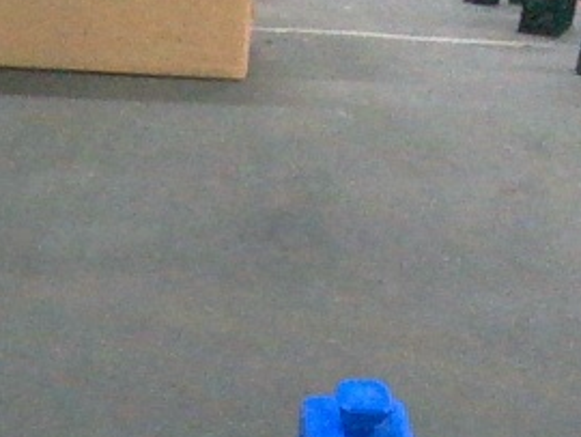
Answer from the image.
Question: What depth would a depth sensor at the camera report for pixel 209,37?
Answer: 1145 millimeters

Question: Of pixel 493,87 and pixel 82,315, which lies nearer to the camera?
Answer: Pixel 82,315

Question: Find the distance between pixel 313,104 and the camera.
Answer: 1097 millimeters

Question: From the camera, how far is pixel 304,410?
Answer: 371 millimeters

